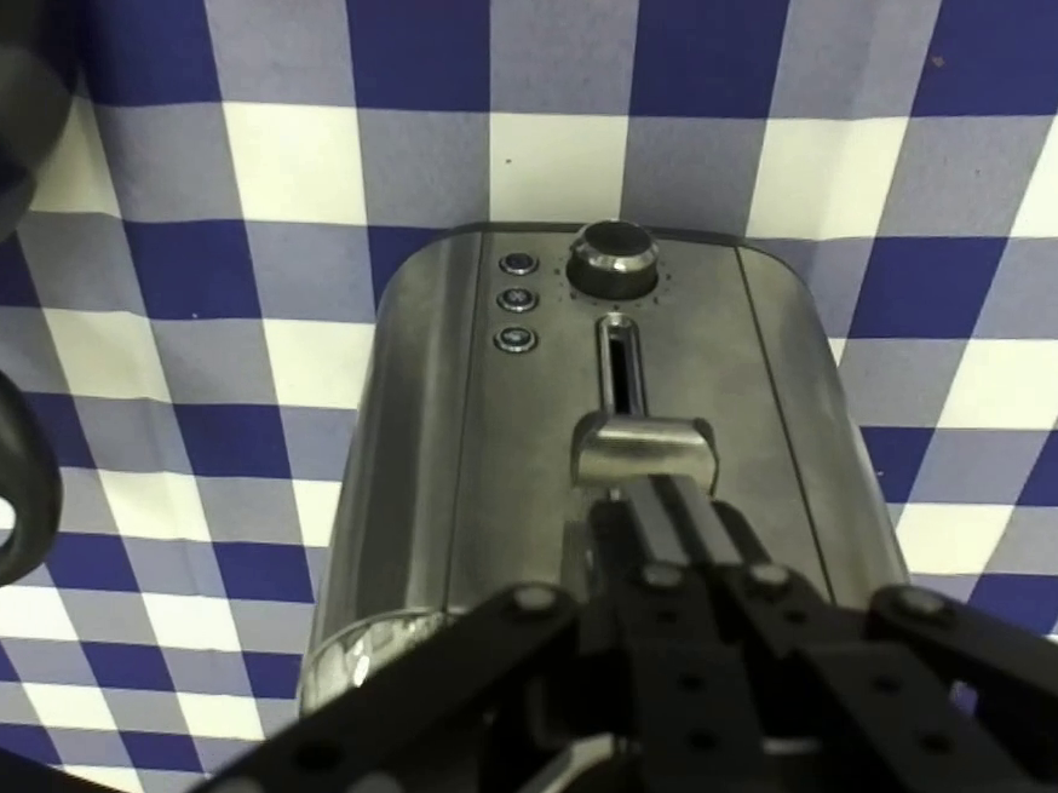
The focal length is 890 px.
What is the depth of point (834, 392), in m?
0.24
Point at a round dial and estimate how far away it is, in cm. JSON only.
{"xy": [613, 258], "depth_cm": 24.8}
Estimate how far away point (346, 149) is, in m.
0.29
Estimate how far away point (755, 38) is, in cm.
25.9
